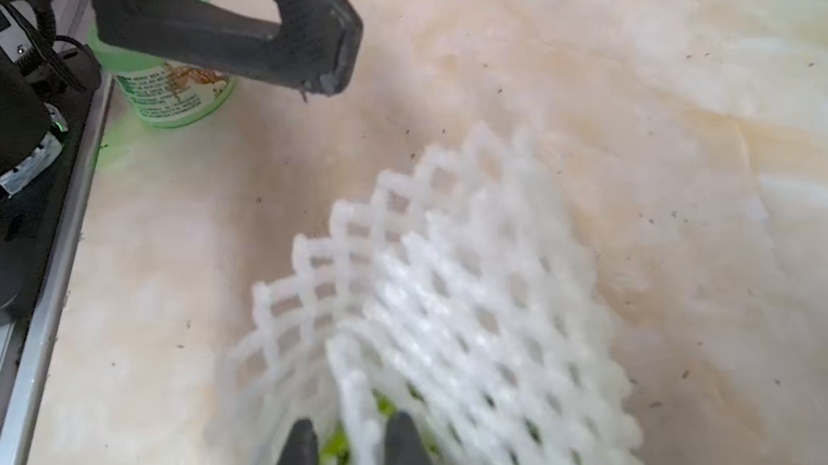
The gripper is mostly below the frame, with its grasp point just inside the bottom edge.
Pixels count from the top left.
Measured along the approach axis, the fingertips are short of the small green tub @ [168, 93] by 8.0 in.
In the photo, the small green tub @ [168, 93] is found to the left of the gripper.
